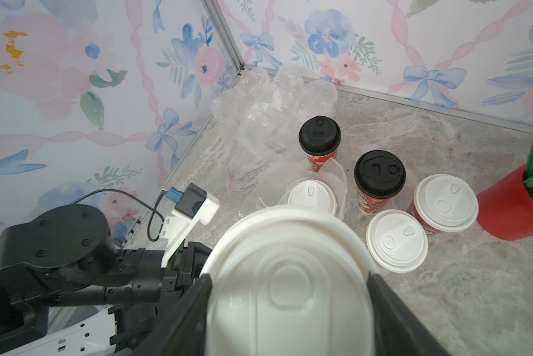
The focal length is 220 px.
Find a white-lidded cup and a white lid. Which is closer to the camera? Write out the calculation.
White-lidded cup: at (312, 193), depth ≈ 39.4 cm
White lid: at (397, 245), depth ≈ 33.2 cm
Compare the depths: 33.2 < 39.4
Answer: white lid
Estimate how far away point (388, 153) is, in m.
0.406
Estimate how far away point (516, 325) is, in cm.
39.9
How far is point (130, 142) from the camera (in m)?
0.627
